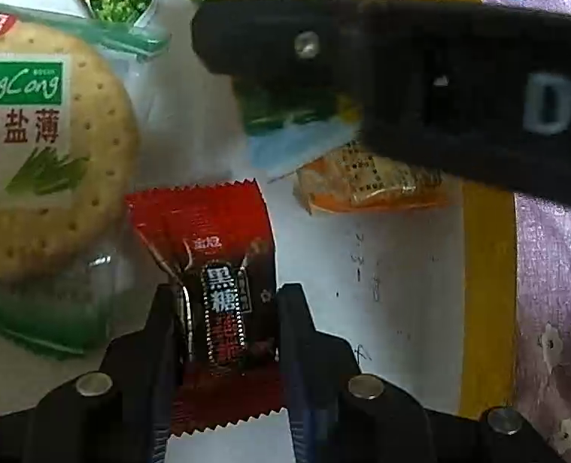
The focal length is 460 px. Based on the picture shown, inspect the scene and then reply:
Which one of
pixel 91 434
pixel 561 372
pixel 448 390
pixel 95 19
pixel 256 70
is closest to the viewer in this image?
pixel 91 434

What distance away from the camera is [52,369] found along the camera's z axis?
0.355ft

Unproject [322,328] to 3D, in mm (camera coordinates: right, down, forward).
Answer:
(13, 33, 153)

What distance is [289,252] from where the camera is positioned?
0.500 ft

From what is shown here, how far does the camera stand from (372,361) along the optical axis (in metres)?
0.161

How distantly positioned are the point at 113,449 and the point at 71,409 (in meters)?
0.010

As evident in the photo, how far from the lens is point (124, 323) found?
0.398 feet

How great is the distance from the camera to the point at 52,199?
10.3 cm

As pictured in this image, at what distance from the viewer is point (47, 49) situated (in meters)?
0.108

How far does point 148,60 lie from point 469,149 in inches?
5.03

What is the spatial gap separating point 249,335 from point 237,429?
0.042 m

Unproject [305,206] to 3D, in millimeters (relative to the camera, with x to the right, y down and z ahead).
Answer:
(7, -9, 159)

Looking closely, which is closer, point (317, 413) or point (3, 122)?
point (317, 413)

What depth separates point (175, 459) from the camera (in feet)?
0.395

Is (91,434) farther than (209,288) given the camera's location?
No

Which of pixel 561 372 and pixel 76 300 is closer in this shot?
pixel 76 300

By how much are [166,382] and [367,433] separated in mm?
41

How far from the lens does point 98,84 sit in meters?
0.115

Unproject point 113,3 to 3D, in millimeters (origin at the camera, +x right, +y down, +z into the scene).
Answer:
(-53, -72, 126)

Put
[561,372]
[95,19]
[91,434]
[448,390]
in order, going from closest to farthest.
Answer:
[91,434]
[95,19]
[448,390]
[561,372]

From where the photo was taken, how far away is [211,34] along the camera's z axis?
9.8cm

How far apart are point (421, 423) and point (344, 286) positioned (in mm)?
89

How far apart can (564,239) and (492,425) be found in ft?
0.755
